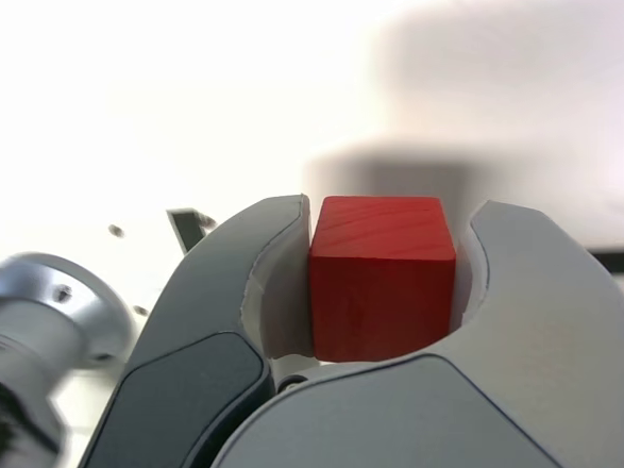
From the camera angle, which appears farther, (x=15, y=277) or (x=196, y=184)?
(x=15, y=277)

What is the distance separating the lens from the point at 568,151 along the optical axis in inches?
7.38

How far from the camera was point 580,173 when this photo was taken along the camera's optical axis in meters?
0.192

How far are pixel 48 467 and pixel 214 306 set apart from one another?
25.8 cm

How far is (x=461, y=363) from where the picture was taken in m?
0.060

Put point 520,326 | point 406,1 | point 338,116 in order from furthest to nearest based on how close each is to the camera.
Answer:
1. point 338,116
2. point 406,1
3. point 520,326

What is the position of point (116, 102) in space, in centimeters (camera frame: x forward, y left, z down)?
(21.2, 10.1, -6.8)

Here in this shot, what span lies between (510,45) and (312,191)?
0.110m

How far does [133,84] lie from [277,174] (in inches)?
3.32

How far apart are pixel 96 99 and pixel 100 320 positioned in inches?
6.05

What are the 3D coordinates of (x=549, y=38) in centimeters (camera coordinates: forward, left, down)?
(16.6, -9.5, -7.8)

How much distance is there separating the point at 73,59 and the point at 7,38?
34 millimetres

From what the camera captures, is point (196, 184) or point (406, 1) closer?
point (406, 1)

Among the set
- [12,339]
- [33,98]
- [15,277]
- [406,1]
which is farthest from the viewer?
[15,277]

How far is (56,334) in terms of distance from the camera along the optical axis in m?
0.266

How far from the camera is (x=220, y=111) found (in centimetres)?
20.5

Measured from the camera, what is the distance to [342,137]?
0.202 m

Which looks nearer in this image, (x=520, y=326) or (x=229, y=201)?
(x=520, y=326)

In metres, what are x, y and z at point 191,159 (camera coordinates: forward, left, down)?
(0.222, 0.064, -0.040)

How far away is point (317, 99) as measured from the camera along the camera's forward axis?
19.4 cm

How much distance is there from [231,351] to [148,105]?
177 millimetres

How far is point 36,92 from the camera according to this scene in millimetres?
216

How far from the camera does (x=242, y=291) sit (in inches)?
3.26
